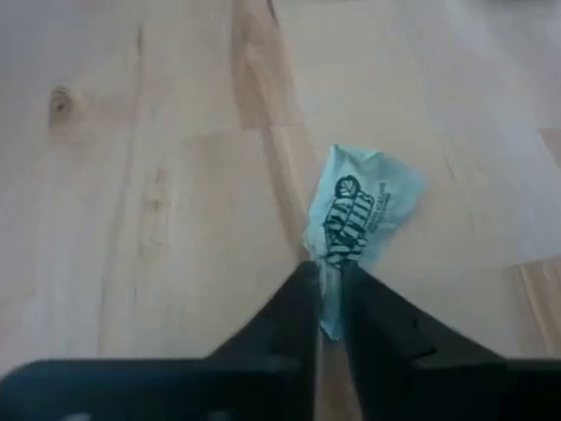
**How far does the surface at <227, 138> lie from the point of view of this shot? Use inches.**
around 5.1 in

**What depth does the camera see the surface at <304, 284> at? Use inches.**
around 3.5 in

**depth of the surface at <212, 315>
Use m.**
around 0.104 m

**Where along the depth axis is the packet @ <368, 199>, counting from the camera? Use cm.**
around 11.5 cm

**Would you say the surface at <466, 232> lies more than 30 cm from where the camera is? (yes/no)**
no

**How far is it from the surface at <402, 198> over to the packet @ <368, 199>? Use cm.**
around 1.2 cm

